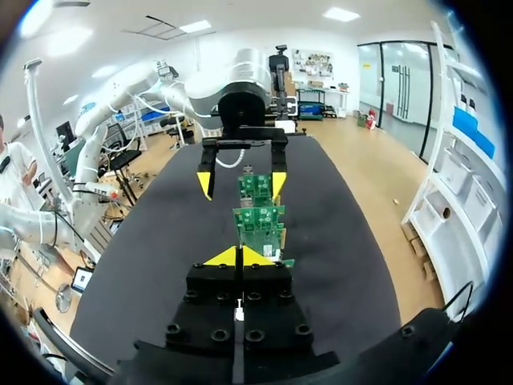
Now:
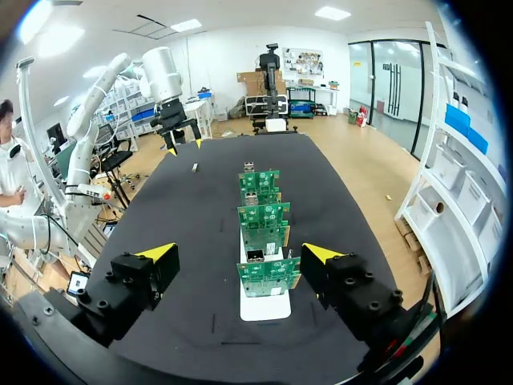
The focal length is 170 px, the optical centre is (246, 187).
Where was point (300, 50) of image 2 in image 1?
[310, 52]
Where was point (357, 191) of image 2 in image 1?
[364, 194]
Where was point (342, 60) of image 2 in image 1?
[351, 62]
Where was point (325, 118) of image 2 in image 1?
[334, 120]
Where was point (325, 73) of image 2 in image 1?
[335, 75]
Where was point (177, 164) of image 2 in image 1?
[183, 164]
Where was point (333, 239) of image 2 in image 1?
[334, 242]
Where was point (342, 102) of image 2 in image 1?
[352, 104]
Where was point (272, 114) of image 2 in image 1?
[282, 115]
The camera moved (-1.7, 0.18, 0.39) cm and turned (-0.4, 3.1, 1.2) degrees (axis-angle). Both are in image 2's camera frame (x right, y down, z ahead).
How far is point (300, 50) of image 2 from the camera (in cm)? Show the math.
Same point in image 1: (310, 52)
Lens distortion: too large to triangulate
Depth ≈ 296.8 cm
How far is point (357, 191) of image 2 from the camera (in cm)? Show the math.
Same point in image 1: (364, 194)
Lens distortion: too large to triangulate
Depth ≈ 146.3 cm
